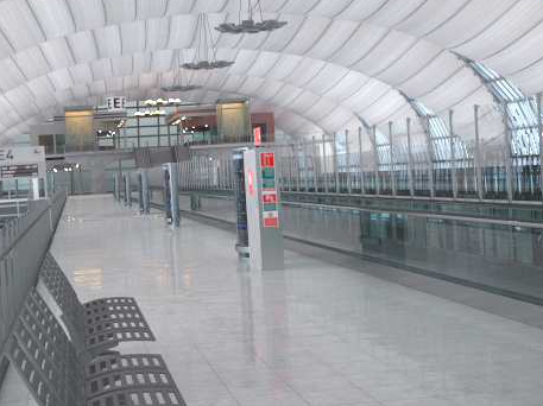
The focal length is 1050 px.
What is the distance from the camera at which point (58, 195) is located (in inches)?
1997

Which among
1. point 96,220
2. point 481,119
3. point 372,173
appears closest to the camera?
point 481,119

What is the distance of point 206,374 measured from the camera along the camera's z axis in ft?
25.6

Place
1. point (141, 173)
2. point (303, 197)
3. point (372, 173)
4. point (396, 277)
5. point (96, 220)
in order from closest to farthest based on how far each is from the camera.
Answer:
1. point (396, 277)
2. point (372, 173)
3. point (303, 197)
4. point (96, 220)
5. point (141, 173)

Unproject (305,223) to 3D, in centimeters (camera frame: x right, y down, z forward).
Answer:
(59, 36, 1844)

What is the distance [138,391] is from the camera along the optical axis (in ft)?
16.3

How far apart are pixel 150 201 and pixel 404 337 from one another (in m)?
46.4

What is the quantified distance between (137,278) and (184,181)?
36344 mm

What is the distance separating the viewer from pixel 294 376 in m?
7.56

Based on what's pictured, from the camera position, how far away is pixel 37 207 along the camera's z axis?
20259 millimetres

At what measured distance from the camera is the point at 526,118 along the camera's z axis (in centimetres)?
1304

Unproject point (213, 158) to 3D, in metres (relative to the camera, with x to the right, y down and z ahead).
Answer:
(-2.28, -1.74, 40.99)

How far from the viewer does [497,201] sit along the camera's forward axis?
14104 mm

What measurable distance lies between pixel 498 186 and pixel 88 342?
27.6 feet

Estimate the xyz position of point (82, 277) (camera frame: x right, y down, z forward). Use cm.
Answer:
(-292, 115, 1615)

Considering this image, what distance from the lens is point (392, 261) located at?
13.6 meters

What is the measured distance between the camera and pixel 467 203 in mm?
14322

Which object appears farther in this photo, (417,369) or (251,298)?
(251,298)

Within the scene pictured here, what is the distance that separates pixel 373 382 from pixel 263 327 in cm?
289

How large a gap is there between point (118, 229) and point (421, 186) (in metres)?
15.6

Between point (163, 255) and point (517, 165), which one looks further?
point (163, 255)

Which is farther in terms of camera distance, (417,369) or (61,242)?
(61,242)

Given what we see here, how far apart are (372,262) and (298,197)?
10723 mm
